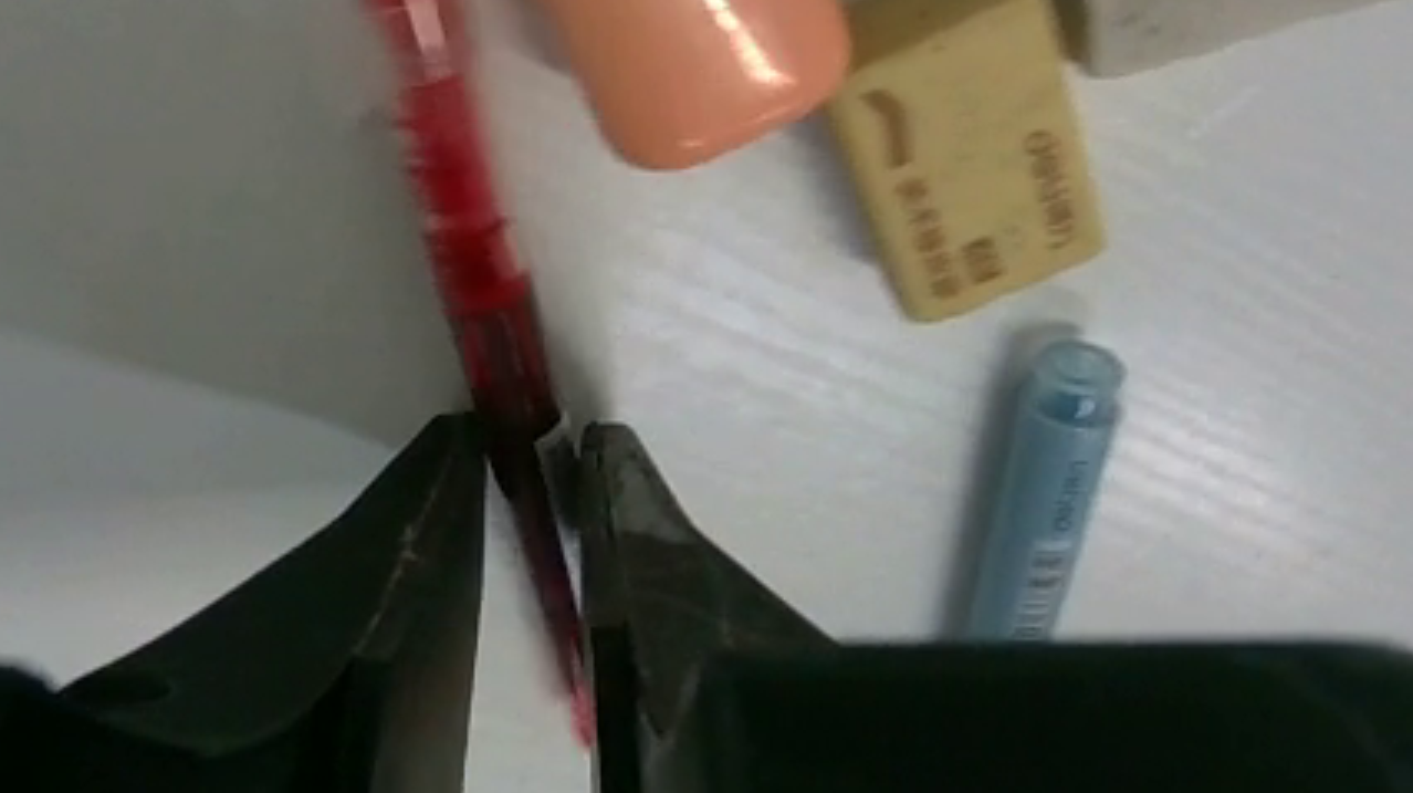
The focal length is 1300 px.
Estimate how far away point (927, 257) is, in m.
0.129
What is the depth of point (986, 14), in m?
0.115
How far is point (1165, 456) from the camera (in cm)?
16.5
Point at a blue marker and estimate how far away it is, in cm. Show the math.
Location: (1069, 406)
Opposite edges: (1001, 484), (1088, 502)
Span in pixels = √((1088 - 1001)² + (502 - 484)²) = 89 px
True span ≈ 1.0 cm
Depth = focal length × true span / span in pixels = 1300 × 1.0 / 89 = 14.6 cm
